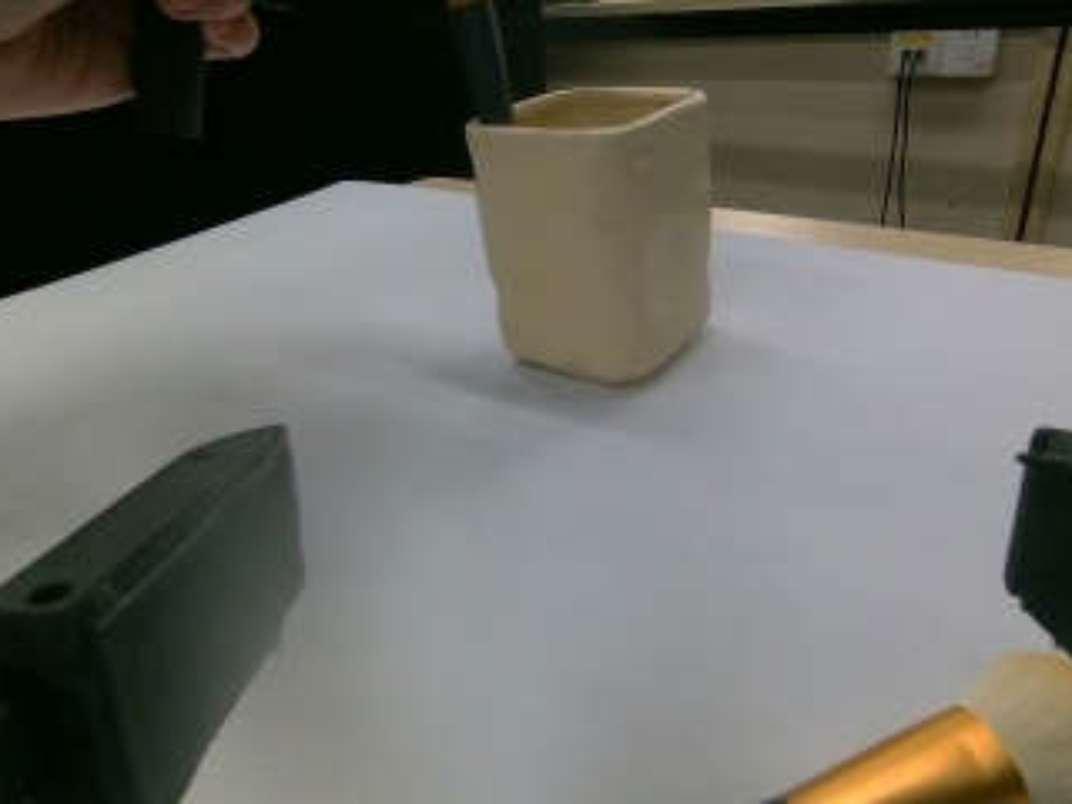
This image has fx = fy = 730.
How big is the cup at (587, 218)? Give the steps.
Physical span ≈ 13.4 cm
Edge pixels: (587, 88), (587, 376)
Span in the image = 376 - 88 = 288 px
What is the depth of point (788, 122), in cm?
148.5
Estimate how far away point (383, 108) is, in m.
1.279
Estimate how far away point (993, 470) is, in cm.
24.6
